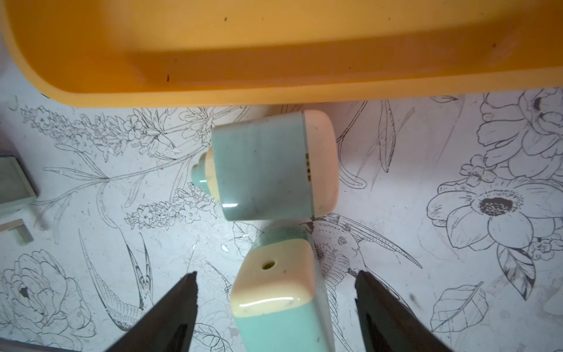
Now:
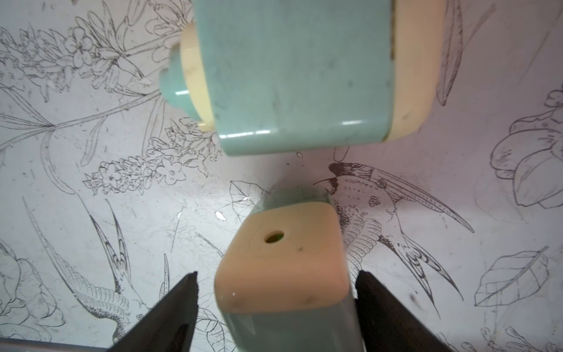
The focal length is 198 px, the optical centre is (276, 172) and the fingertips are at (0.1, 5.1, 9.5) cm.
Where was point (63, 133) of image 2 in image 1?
[115, 183]
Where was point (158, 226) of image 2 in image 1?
[177, 255]
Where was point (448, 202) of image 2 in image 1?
[399, 243]
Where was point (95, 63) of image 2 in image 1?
[143, 138]
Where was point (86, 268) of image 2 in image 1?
[119, 287]
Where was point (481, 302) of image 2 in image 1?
[436, 328]
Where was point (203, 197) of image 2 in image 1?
[212, 233]
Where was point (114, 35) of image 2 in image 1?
[157, 120]
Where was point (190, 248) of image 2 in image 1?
[201, 273]
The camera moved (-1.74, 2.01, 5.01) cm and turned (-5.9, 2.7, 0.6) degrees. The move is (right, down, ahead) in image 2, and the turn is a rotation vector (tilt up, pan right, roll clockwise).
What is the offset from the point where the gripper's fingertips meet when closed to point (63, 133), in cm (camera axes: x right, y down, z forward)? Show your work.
Same point in image 1: (115, 183)
Lens distortion: small
Corrected for the turn = (115, 183) rotated by (5.9, -2.7, -0.6) degrees = (99, 164)
Parallax in x = 99 - 63 = 36 px
Pixels from centre = 99 - 276 = -177 px
Depth = (focal length * move right - pixels from centre * move ahead) / parallax = (198 * (-1.74) - (-177) * 5.01) / 36 = (-344.52 - (-886.77)) / 36 = 542.25 / 36 = 15.1 cm
Right of the camera ~ -16.3 cm
Down from the camera ~ -2.8 cm
From the fingertips = (right, down, depth) - fingertips = (-16.3, -2.8, 15.1) - (0.1, 5.1, 9.5) = (-16.4, -7.9, 5.6) cm
Between the fingers? no
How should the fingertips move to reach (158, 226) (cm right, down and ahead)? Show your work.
Same point in image 1: (177, 255)
Lens distortion: small
Corrected for the turn = (177, 255) rotated by (5.9, -2.7, -0.6) degrees = (170, 235)
Parallax in x = 170 - 158 = 12 px
Pixels from centre = 170 - 276 = -106 px
Depth = (focal length * move right - pixels from centre * move ahead) / parallax = (198 * (-1.74) - (-106) * 5.01) / 12 = (-344.52 - (-531.06)) / 12 = 186.54 / 12 = 15.5 cm
Right of the camera ~ -9.3 cm
Down from the camera ~ 3.9 cm
From the fingertips = (right, down, depth) - fingertips = (-9.3, 3.9, 15.5) - (0.1, 5.1, 9.5) = (-9.4, -1.2, 6.0) cm
Between the fingers? no
